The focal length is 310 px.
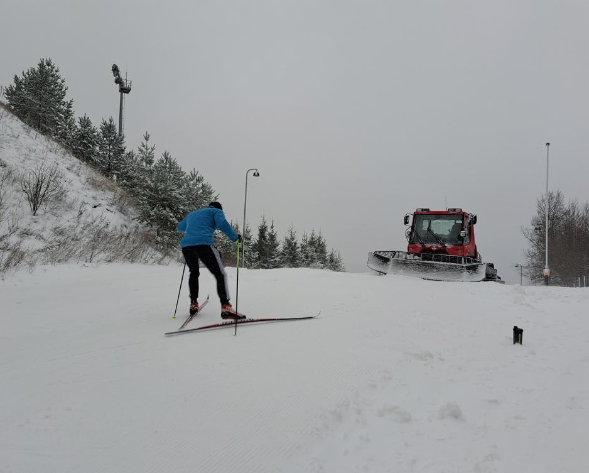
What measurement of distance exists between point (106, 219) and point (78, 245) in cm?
363

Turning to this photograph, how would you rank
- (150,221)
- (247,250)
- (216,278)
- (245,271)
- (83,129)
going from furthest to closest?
(247,250) → (83,129) → (150,221) → (245,271) → (216,278)

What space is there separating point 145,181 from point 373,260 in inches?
491

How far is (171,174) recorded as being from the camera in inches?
692

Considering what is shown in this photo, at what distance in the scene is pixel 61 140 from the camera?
1948 centimetres

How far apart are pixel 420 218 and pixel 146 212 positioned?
13.4 m

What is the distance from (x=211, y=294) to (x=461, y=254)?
10411 mm

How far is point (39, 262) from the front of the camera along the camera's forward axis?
8125 millimetres

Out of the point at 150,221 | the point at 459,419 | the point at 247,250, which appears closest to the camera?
the point at 459,419

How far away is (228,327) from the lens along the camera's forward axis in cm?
454

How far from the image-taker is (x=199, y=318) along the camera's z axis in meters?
5.02

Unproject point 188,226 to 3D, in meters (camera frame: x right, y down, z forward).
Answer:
(-1.77, -0.17, 5.18)

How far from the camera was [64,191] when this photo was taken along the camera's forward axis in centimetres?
1248

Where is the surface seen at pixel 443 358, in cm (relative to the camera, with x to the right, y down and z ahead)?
(163, 134, 343)

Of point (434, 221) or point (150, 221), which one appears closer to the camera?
point (434, 221)

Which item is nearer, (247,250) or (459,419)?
(459,419)

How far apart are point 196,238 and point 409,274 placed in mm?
9183

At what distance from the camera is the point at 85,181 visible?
1512 centimetres

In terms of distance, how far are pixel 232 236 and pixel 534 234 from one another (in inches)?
1611

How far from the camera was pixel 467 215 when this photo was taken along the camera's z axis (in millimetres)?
13102

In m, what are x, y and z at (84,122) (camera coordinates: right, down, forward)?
(-14.08, -7.62, 20.92)

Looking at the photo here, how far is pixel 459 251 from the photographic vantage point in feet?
42.1

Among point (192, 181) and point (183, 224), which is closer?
point (183, 224)
